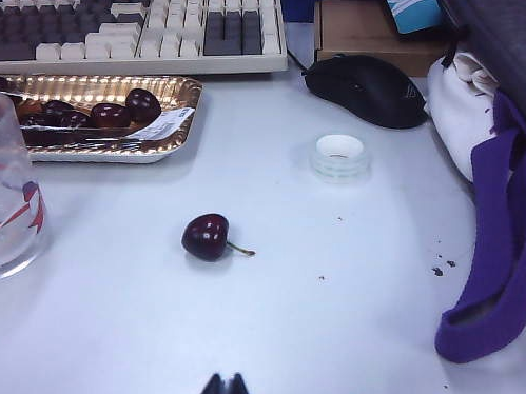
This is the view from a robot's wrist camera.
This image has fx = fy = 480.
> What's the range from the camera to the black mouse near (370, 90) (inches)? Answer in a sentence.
The estimated depth of the black mouse near (370, 90) from the camera is 16.7 inches.
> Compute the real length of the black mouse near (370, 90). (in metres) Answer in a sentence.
The span of the black mouse near (370, 90) along its longest direction is 0.119 metres.
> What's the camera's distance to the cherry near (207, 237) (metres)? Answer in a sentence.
The z-distance from the camera to the cherry near (207, 237) is 0.281 metres.
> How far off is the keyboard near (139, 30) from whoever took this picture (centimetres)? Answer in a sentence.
Seen from the camera, the keyboard near (139, 30) lies at a depth of 50.0 centimetres.
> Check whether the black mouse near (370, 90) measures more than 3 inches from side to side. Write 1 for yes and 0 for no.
0
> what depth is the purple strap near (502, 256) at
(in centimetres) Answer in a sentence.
Measured from the camera, the purple strap near (502, 256) is 25.5 centimetres away.
